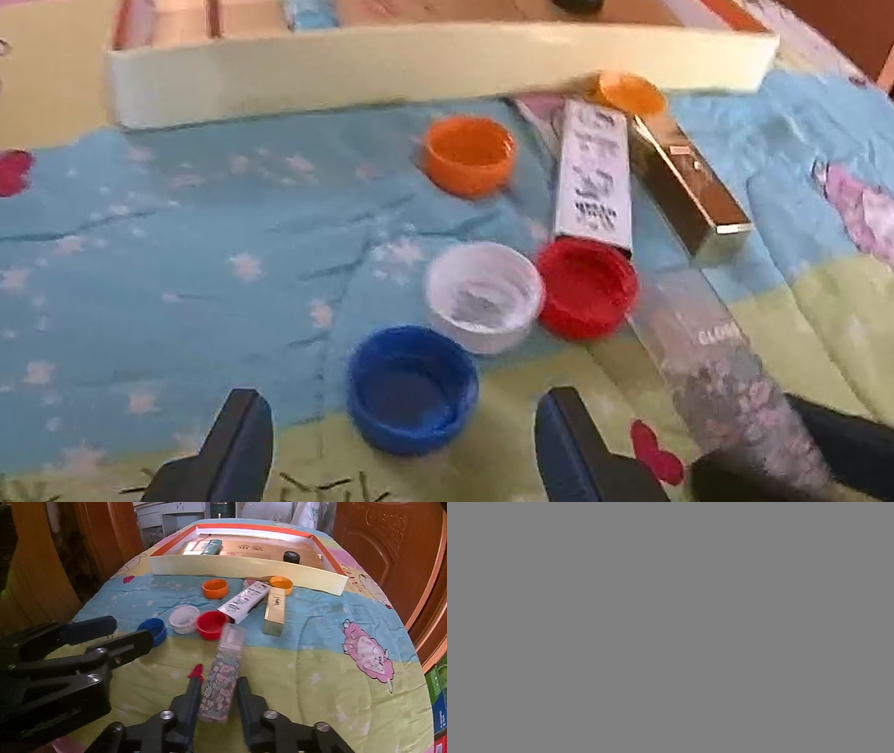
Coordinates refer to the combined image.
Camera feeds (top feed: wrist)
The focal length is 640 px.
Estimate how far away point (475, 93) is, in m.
0.245
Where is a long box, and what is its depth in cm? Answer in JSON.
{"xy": [725, 375], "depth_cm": 14.6}
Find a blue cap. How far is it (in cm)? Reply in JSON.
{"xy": [414, 388], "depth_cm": 15.2}
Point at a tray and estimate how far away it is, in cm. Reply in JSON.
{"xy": [434, 74], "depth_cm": 23.4}
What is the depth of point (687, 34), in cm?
25.0
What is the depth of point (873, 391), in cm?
16.3
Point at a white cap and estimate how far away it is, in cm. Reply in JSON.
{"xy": [484, 292], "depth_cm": 16.8}
